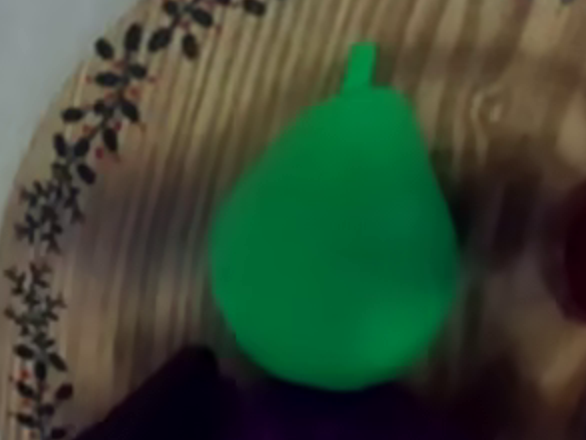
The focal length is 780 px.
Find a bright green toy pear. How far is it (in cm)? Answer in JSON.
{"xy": [333, 237], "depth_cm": 19.2}
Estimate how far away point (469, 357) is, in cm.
25.5
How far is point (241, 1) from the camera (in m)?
0.238
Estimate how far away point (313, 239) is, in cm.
19.2
